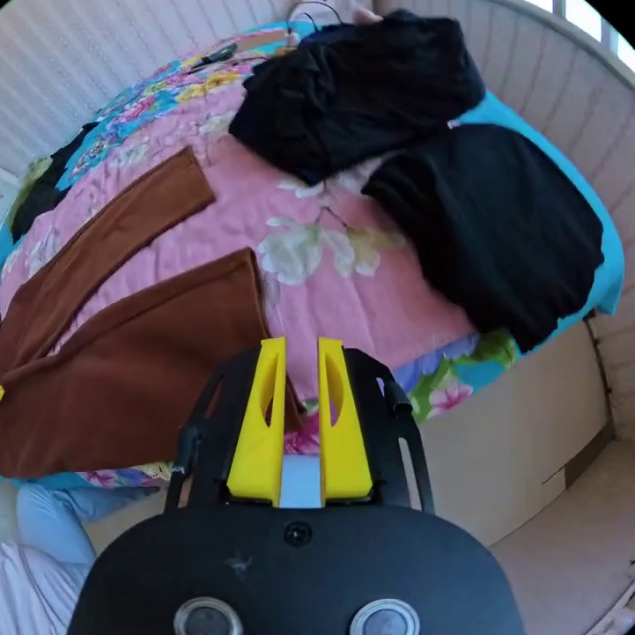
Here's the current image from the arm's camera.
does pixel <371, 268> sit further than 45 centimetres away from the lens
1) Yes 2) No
2
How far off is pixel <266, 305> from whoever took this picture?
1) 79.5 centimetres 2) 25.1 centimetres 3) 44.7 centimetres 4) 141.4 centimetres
2
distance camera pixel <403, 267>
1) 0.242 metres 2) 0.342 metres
1
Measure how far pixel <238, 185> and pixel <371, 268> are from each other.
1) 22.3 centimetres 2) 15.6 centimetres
1
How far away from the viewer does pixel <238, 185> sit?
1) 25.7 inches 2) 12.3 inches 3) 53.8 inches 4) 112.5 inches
2
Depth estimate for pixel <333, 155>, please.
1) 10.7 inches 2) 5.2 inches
1
